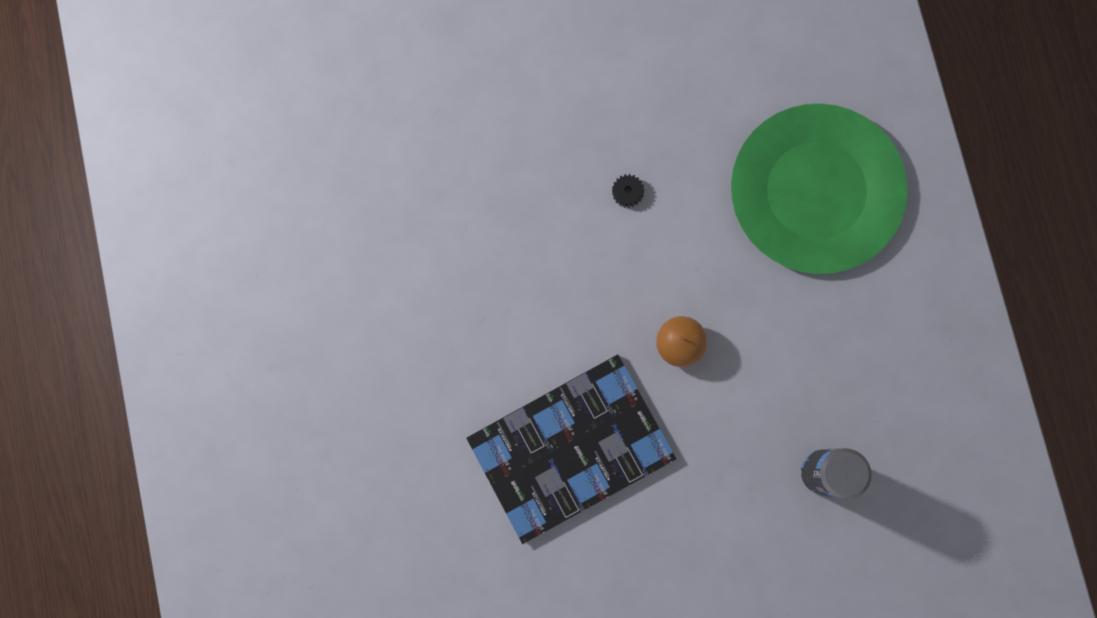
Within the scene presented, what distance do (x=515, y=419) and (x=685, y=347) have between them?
0.711ft

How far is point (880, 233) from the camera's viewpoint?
1327 mm

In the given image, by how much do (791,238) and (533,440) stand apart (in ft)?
1.279

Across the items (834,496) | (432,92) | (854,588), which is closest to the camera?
(834,496)

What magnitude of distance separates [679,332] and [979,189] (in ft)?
3.572

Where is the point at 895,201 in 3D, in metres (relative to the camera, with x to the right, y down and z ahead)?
(0.411, -0.127, 1.330)

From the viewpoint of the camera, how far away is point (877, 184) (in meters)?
1.340

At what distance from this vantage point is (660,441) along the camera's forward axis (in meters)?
1.309

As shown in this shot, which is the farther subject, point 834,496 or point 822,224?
point 822,224

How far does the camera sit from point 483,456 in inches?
51.89

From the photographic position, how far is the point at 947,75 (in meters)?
2.144

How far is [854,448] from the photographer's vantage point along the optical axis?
1309mm

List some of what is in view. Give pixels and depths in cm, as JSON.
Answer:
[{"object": "plate", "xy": [819, 188], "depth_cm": 134.8}, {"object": "can", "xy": [836, 473], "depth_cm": 117.5}]

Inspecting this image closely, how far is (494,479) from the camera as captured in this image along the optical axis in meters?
1.314

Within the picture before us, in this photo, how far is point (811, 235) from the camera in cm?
134.1

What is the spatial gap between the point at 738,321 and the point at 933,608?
39.3cm

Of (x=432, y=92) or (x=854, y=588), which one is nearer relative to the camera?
(x=854, y=588)

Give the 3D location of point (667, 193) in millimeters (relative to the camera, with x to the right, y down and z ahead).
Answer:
(144, -140, 1362)
